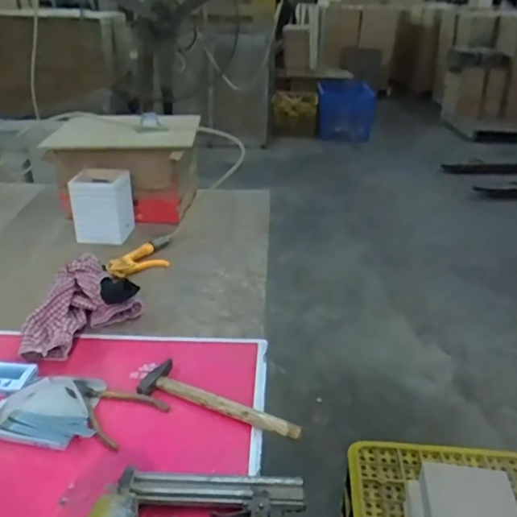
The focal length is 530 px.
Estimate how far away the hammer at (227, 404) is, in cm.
74.4
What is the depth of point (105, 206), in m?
1.17
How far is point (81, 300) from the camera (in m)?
0.88
